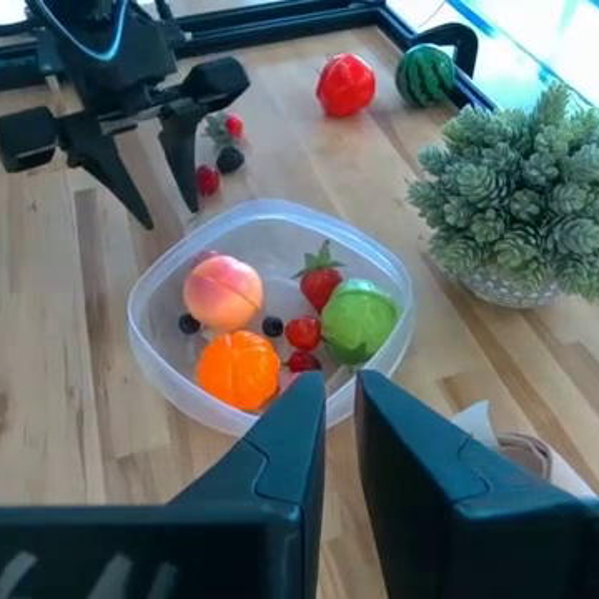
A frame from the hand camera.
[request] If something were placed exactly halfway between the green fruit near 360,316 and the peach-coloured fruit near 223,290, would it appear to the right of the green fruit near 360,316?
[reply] no
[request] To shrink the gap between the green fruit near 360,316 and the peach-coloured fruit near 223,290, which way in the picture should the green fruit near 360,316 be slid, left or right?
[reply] left
